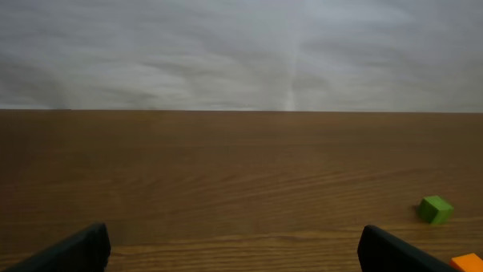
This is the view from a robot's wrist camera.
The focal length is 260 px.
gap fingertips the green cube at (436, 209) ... 37.7 centimetres.
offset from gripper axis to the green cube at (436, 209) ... Right by 27.1 centimetres, then down by 15.8 centimetres.
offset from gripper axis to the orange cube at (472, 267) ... Right by 27.0 centimetres, then down by 17.9 centimetres.
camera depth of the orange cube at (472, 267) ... 29.3 centimetres.
